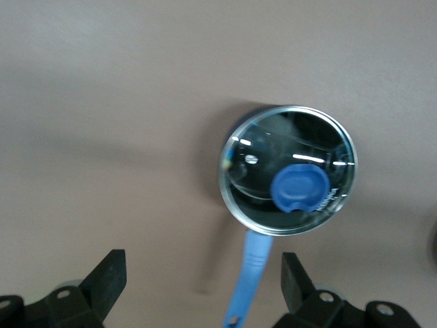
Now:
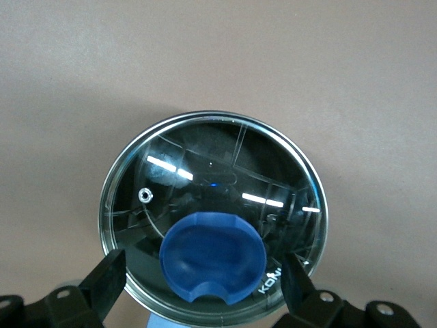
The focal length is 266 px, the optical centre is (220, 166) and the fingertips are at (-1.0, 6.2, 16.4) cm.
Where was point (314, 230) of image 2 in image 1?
[347, 171]
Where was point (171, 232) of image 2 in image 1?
[276, 177]
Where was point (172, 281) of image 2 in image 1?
[279, 203]
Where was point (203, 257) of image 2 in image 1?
[295, 188]
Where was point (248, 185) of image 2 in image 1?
[298, 149]
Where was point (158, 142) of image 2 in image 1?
[252, 127]
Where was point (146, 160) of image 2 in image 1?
[245, 139]
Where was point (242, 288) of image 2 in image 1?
[315, 203]
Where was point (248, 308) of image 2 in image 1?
[315, 219]
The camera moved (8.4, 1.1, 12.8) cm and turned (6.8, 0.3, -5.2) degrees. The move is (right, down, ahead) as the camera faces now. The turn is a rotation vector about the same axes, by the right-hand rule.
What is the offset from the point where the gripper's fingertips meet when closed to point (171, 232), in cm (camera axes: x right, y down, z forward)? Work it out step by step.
Match in image 1: (276, 177)
Lens distortion: small
With the camera's turn undone = (276, 177) rotated by (-6.8, -0.3, 5.2) degrees = (273, 214)
Shift in x = 273 - 171 = 102 px
Pixels from centre = 273 - 220 = 53 px
Depth = (focal length * move right - pixels from centre * move ahead) / shift = (266 * 8.4 - 53 * 12.8) / 102 = (2234.4 - 678.4) / 102 = 1556 / 102 = 15.3 cm
Right of the camera = (x - centre x) * depth / focal length = (171 - 220) * 15.3 / 266 = -2.8 cm
Down from the camera = (y - centre y) * depth / focal length = (232 - 166) * 15.3 / 266 = 3.8 cm
From the fingertips = (right, down, depth) - fingertips = (-2.8, 3.8, 15.3) - (-1.0, 6.2, 16.4) = (-1.8, -2.4, -1.1) cm
Would the fingertips close on that exact spot? no
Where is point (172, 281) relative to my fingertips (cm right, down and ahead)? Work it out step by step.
Match in image 1: (279, 203)
Lens distortion: small
With the camera's turn undone = (279, 203) rotated by (-6.8, -0.3, 5.2) degrees = (274, 241)
Shift in x = 274 - 172 = 102 px
Pixels from centre = 274 - 220 = 54 px
Depth = (focal length * move right - pixels from centre * move ahead) / shift = (266 * 8.4 - 54 * 12.8) / 102 = (2234.4 - 691.2) / 102 = 1543.2 / 102 = 15.1 cm
Right of the camera = (x - centre x) * depth / focal length = (172 - 220) * 15.1 / 266 = -2.7 cm
Down from the camera = (y - centre y) * depth / focal length = (281 - 166) * 15.1 / 266 = 6.5 cm
From the fingertips = (right, down, depth) - fingertips = (-2.7, 6.5, 15.1) - (-1.0, 6.2, 16.4) = (-1.7, 0.3, -1.3) cm
Would the fingertips close on that exact spot? yes
